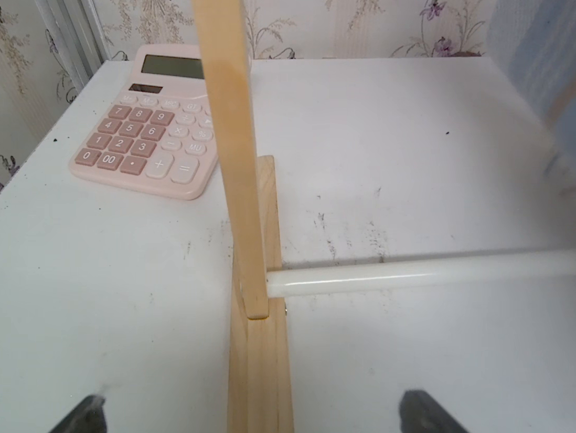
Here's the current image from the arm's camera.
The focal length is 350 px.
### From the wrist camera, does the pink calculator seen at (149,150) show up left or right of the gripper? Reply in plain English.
Left, no doubt.

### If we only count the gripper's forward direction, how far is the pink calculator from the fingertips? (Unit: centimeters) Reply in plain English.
The pink calculator is 20.3 centimeters ahead.

